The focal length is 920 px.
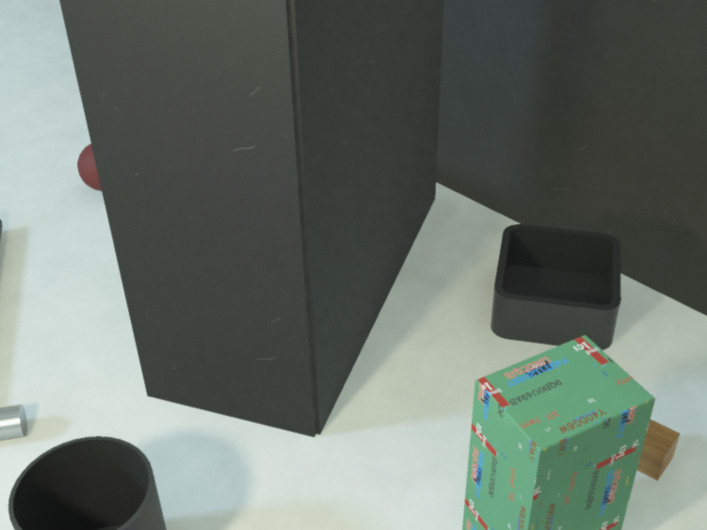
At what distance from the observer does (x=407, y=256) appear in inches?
37.08

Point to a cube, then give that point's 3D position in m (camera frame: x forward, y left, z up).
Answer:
(657, 449), at (0.694, -0.231, -0.140)

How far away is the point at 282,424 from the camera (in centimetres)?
75.2

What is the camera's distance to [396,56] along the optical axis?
0.761m

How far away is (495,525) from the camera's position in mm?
613

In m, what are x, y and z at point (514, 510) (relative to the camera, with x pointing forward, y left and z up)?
(0.581, -0.102, -0.156)

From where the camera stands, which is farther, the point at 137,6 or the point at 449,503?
the point at 449,503

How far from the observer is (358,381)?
799 millimetres

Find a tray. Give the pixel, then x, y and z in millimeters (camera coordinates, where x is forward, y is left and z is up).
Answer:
[556,277], at (905, -201, -12)

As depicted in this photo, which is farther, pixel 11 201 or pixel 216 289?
pixel 11 201

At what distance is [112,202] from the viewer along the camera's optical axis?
0.666 m

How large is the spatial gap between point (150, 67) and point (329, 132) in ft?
0.414

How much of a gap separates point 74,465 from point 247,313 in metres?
0.162

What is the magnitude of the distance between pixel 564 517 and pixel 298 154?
0.288m

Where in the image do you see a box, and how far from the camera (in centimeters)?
(554,453), 53.6 centimeters

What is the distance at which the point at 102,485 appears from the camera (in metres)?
0.651

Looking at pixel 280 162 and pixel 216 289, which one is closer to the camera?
pixel 280 162

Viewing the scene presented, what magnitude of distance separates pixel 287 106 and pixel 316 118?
0.125 feet

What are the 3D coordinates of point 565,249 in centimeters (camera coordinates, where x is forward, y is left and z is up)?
(89.9, -20.8, 1.5)

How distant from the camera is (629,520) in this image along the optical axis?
26.73 inches
